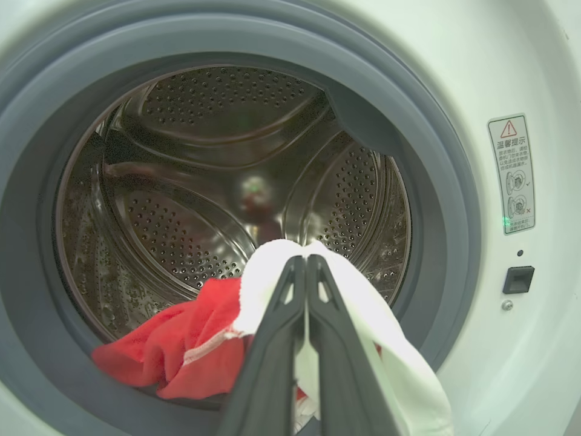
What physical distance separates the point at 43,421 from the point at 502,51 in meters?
0.343

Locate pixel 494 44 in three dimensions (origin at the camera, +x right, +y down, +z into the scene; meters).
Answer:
(0.104, -0.089, 0.136)

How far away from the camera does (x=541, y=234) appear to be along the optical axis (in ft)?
0.584

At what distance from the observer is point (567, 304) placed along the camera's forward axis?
0.184 m

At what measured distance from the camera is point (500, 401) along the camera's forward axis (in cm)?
21.3

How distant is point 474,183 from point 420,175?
32mm

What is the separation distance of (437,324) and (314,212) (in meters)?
0.300

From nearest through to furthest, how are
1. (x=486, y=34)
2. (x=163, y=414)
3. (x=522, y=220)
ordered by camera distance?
(x=486, y=34) < (x=522, y=220) < (x=163, y=414)

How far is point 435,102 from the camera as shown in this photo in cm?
14.6

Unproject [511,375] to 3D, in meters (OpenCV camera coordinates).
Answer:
(0.170, 0.122, 0.209)

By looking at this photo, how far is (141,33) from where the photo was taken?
0.401 ft

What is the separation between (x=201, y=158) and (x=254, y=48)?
344 millimetres

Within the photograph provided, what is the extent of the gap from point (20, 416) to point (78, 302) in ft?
0.260

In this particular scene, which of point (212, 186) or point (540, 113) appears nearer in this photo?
point (540, 113)

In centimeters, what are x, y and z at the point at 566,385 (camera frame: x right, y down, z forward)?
(21.7, 13.3, 20.7)

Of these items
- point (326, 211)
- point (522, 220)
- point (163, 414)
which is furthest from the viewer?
point (326, 211)

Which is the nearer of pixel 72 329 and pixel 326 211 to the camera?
pixel 72 329

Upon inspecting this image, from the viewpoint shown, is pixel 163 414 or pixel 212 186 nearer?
pixel 163 414

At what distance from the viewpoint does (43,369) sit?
0.619 ft

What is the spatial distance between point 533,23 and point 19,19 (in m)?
0.233

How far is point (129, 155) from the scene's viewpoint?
0.429 meters

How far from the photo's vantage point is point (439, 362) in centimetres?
20.6

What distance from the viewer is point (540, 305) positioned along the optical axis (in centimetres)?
19.4
